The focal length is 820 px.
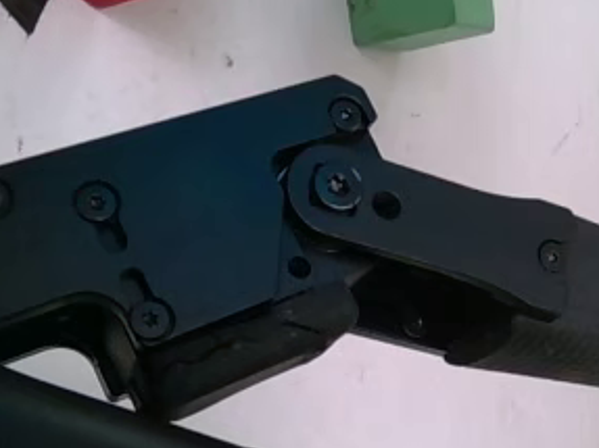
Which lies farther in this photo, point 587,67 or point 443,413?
point 587,67

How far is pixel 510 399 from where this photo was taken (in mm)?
485

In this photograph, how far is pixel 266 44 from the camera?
31.1cm

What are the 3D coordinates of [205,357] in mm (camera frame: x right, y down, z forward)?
(-10, 14, 85)

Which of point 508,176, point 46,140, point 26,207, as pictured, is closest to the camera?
point 26,207

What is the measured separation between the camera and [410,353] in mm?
383

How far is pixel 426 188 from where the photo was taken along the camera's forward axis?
0.307 ft

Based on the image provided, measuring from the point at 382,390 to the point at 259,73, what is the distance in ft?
0.485

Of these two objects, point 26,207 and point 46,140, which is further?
point 46,140

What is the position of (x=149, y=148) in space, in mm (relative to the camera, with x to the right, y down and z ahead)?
(-15, -7, 87)

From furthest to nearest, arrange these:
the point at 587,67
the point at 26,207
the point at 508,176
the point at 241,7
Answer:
1. the point at 587,67
2. the point at 508,176
3. the point at 241,7
4. the point at 26,207

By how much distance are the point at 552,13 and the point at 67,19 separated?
0.475m

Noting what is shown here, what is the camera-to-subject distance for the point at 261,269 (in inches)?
3.42

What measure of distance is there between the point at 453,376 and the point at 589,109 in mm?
371

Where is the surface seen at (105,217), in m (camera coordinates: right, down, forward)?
(-0.019, 0.000, 0.083)

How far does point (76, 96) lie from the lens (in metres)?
0.235

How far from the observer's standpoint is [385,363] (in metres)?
0.363

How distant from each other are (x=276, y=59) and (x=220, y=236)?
23.6 cm

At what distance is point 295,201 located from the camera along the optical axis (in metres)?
0.088

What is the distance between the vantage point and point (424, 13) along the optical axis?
1.133 feet

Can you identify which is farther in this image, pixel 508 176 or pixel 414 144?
pixel 508 176

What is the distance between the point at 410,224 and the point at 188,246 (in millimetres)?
24

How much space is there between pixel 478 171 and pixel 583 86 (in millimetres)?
272
